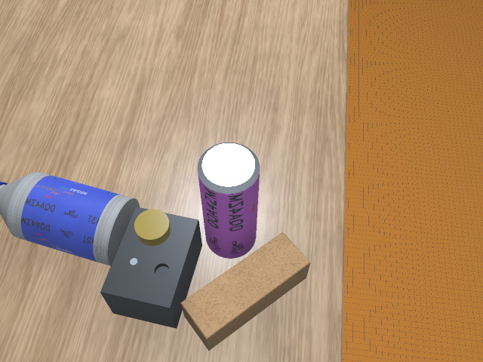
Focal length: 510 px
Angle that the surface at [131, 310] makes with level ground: 90°
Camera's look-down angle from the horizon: 57°
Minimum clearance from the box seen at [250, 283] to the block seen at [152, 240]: 4 millimeters
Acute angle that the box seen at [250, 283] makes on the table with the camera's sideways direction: 37°
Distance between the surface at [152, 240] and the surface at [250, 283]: 99 millimeters
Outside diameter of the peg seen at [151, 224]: 32 millimeters
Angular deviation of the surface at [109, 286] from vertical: 90°
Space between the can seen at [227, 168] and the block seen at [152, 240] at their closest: 5 millimeters
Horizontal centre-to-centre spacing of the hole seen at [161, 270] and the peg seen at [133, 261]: 22 millimeters
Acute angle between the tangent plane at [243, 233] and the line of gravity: 0°
